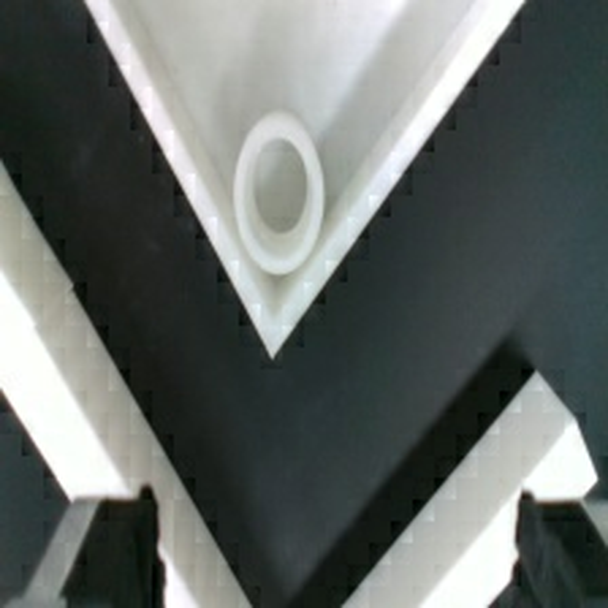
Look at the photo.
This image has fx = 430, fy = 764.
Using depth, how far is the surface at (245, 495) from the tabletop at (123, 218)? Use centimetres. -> 9.0cm.
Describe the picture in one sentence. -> A white ring sits in the corner of a shallow white tray on a dark surface, with pale angled bars and dark gripper tips near the bottom edge.
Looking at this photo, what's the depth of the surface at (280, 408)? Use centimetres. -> 19.9cm.
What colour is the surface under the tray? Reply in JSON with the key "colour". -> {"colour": "black"}
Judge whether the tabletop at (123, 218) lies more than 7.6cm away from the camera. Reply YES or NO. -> YES.
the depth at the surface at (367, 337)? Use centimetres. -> 19.5cm.
